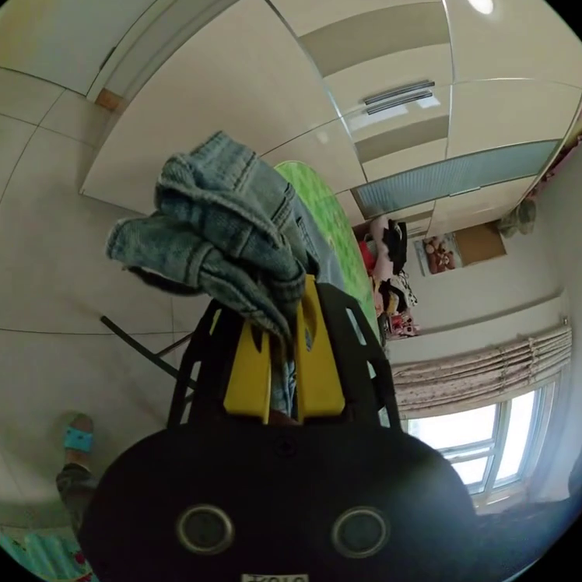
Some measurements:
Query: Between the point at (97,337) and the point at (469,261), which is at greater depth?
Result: point at (469,261)
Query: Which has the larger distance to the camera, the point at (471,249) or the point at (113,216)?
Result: point at (471,249)
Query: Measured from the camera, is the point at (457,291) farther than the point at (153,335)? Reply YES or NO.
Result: YES
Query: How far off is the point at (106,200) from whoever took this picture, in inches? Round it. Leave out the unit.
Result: 28
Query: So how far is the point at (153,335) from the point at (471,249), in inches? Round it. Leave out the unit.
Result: 120
